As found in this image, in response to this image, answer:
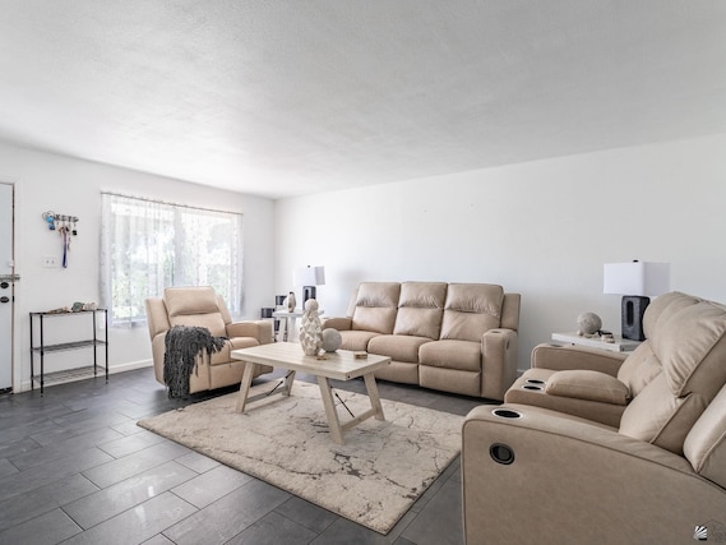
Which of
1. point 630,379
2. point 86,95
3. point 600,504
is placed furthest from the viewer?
point 86,95

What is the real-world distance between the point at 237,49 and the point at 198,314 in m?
2.88

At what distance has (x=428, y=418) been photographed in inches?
121

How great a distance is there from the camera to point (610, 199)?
3914mm

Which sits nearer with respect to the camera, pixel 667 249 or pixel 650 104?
pixel 650 104

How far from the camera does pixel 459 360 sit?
3.60 m

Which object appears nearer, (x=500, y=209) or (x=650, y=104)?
(x=650, y=104)

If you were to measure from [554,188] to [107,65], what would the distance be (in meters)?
4.02

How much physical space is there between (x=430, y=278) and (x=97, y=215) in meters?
3.93

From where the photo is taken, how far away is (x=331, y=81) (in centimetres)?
244

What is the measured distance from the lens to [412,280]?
5.09 meters

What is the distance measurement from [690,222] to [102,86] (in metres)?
4.76

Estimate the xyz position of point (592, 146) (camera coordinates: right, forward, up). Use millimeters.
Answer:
(2160, 3791, 1195)

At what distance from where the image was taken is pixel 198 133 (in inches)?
129

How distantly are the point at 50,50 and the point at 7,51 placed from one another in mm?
241

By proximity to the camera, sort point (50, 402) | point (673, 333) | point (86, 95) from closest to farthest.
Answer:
point (673, 333)
point (86, 95)
point (50, 402)

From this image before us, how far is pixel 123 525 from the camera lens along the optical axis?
1.72 meters

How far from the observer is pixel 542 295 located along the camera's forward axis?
4273 millimetres

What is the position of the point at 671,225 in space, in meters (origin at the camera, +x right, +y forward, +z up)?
(2.78, 3.66, 0.43)

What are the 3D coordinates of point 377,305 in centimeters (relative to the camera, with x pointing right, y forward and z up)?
(16, 478, -40)

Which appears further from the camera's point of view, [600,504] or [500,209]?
[500,209]

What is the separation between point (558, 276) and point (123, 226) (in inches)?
191

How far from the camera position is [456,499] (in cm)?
199
